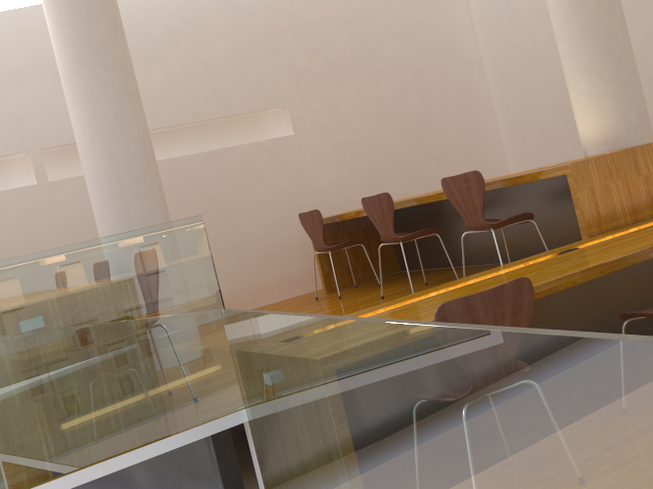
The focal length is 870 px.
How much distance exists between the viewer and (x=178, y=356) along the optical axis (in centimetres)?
331

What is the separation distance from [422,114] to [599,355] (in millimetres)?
7094

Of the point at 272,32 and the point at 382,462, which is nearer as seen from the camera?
the point at 382,462

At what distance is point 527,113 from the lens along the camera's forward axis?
8208mm

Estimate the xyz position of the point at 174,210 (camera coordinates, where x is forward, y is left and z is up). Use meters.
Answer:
(7.14, 1.24, 0.28)

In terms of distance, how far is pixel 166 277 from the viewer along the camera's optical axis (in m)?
3.31

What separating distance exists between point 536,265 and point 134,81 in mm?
2768

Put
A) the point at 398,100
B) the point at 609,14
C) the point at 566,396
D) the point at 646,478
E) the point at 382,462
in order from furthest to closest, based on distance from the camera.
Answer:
the point at 398,100 > the point at 609,14 > the point at 382,462 > the point at 566,396 > the point at 646,478

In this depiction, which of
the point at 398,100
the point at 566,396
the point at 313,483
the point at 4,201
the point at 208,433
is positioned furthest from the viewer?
the point at 398,100

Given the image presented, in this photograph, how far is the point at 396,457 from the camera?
2.14m

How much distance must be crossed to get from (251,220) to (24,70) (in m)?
2.14

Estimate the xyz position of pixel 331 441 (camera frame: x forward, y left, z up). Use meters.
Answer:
(2.57, -0.02, -0.57)

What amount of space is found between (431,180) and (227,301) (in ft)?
7.62

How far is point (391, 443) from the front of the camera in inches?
84.8

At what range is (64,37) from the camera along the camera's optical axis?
5047 mm

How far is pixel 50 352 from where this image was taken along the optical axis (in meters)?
3.09

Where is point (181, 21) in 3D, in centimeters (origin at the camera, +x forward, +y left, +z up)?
(727, 122, 188)

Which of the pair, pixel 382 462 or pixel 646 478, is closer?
pixel 646 478

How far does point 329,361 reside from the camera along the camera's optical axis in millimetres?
2418

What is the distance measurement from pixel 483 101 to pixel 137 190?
4.52 m

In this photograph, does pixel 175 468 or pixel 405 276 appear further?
pixel 405 276

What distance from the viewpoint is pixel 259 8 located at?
758 cm

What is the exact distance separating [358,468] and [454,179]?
2.62 m
